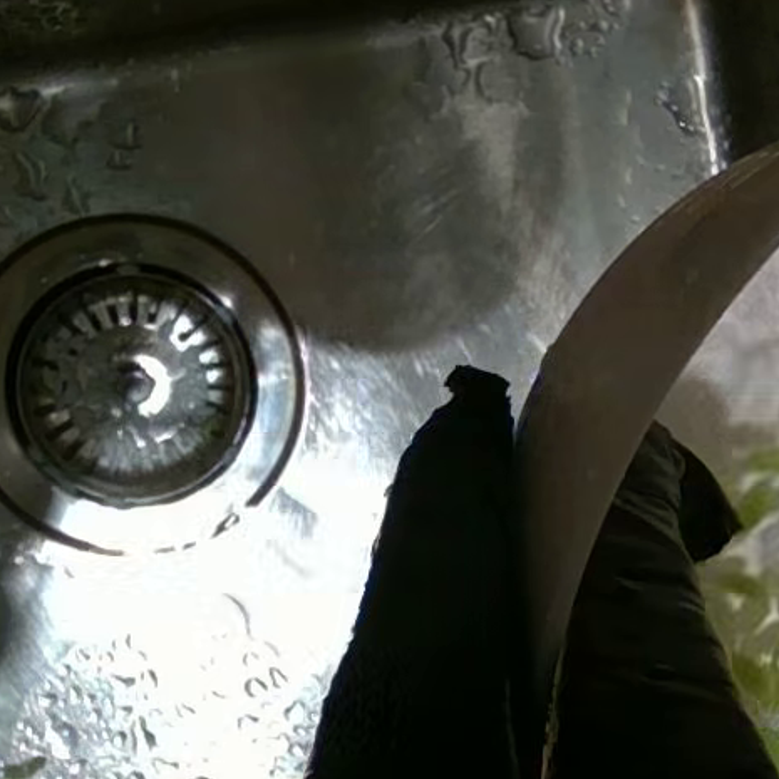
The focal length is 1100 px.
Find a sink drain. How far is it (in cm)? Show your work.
Position in the image: (131, 384)
Endpoints: (128, 218), (128, 552)
Span in pixels = 552 - 218 = 334 px
Physical span: about 11.4 cm
Distance from the camera = focal length * physical span / span in pixels = 1100 * 11.4 / 334 = 37.5 cm
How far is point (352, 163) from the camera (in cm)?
37.2
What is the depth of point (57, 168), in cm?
34.7
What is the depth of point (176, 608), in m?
0.40
